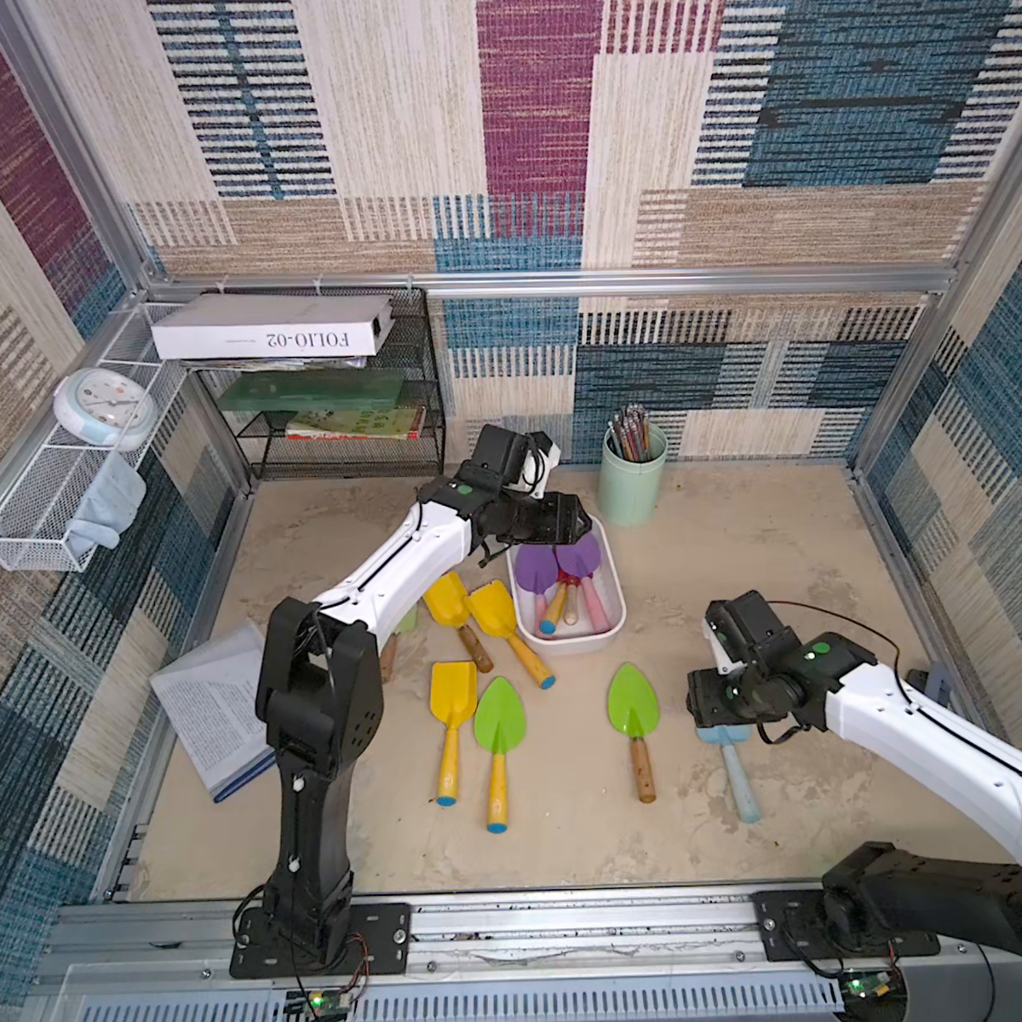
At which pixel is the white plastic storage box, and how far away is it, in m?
(614, 605), 1.005 m
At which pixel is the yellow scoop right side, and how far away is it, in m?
(548, 626), 0.957 m
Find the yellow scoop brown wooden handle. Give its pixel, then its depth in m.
(446, 598), 1.040 m
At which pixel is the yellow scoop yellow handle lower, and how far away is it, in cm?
(453, 687), 93.4 cm
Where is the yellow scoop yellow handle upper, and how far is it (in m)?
(493, 609), 1.028 m
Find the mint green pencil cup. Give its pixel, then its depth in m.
(628, 487), 1.080 m
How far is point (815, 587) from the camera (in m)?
1.062
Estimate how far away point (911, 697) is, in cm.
53.6
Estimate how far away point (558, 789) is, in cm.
86.0
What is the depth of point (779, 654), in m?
0.653
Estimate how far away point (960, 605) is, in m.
1.006
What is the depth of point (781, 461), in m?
1.272
